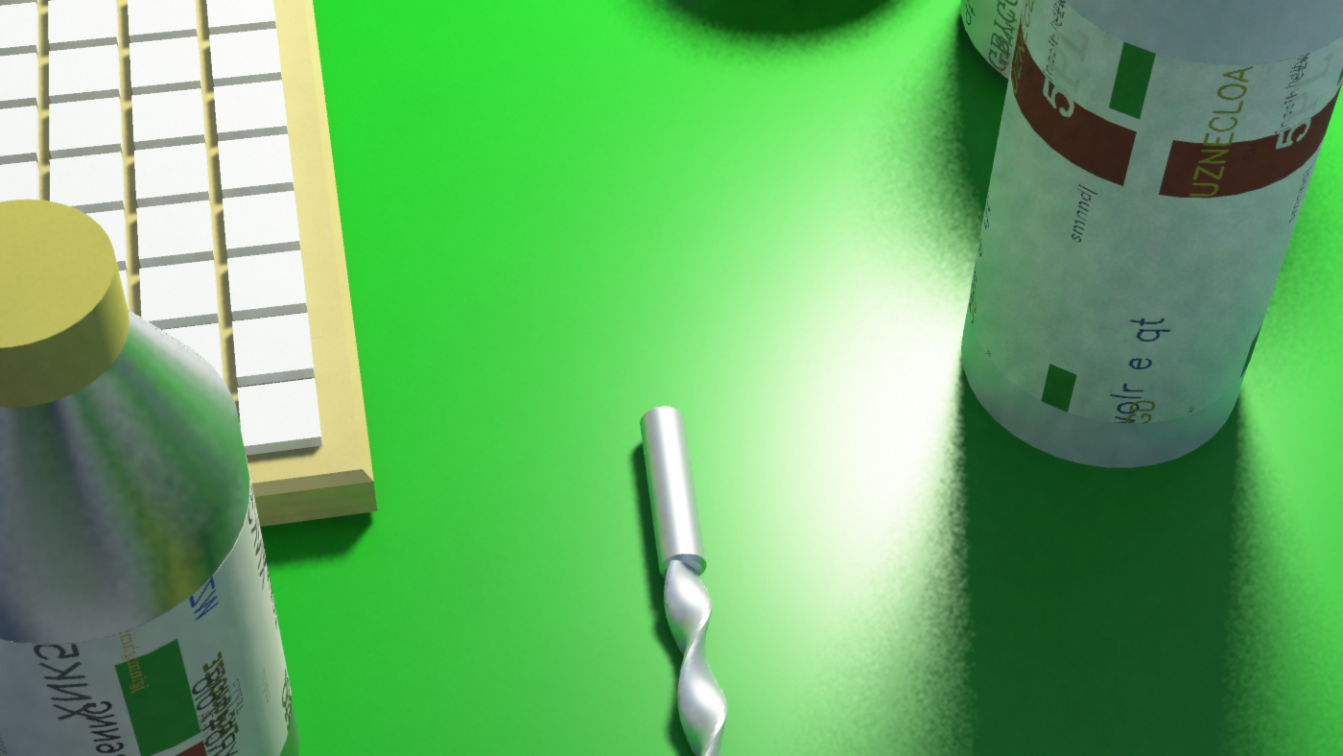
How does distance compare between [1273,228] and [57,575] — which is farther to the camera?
[1273,228]

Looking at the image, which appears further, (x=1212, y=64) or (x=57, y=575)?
(x=1212, y=64)

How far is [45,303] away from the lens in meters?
0.32

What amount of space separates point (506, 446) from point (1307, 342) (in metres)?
0.18

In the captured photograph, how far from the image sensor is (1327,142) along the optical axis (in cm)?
54.8

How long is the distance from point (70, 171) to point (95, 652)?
18.6 centimetres

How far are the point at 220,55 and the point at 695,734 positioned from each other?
21.3 centimetres

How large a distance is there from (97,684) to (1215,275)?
22.4cm

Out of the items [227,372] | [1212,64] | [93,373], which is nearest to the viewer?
[93,373]

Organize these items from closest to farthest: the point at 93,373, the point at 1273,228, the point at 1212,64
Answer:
the point at 93,373 < the point at 1212,64 < the point at 1273,228

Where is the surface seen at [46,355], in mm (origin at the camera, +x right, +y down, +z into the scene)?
(-89, -3, 318)

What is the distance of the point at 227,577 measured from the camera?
36.1 centimetres

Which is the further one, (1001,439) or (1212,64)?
(1001,439)

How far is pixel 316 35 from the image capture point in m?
0.55

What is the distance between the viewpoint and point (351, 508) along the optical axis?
461 millimetres

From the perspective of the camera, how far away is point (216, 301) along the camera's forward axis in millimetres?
481

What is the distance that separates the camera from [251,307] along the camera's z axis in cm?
48.0

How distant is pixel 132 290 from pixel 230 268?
0.02 m

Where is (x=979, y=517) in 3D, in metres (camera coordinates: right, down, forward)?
(0.065, 0.029, 0.469)

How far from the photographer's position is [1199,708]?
439 millimetres

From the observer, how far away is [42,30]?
0.54 m

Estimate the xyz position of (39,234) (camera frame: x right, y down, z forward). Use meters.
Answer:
(-0.093, -0.021, 0.329)
